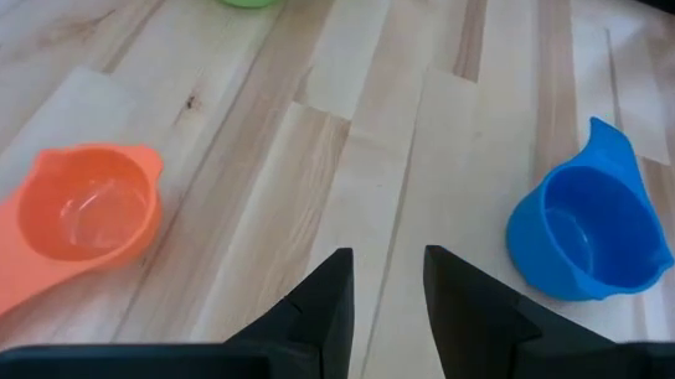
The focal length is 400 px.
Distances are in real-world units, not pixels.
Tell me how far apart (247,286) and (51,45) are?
0.670ft

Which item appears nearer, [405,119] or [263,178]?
[263,178]

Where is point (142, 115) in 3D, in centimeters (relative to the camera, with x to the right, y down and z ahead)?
(-12.0, -4.6, 25.2)

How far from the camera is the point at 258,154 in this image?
0.837ft

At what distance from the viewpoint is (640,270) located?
0.223m

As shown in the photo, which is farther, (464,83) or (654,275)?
(464,83)

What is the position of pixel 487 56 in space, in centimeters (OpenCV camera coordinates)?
(13.0, -11.6, 34.4)

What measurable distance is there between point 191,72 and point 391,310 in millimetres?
202

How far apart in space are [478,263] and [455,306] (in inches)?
7.16

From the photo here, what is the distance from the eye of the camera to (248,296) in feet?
0.699

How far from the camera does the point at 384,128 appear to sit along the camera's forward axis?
0.933ft

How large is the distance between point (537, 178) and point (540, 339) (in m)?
0.263

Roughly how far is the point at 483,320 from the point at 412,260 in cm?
17.6

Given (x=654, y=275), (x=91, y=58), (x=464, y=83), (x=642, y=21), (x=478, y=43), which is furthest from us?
(x=642, y=21)

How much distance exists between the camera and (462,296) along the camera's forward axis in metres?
0.076

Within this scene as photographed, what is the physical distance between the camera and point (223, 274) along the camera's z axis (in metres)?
0.216

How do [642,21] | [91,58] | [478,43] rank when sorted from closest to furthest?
[91,58] → [478,43] → [642,21]

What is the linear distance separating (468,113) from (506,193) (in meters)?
0.071

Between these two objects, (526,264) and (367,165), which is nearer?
(526,264)

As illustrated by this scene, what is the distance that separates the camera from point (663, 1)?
44.3cm

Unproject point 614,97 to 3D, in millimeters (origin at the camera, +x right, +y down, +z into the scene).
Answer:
(252, -84, 354)

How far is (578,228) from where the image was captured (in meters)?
0.268

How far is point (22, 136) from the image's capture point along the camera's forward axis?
9.10 inches
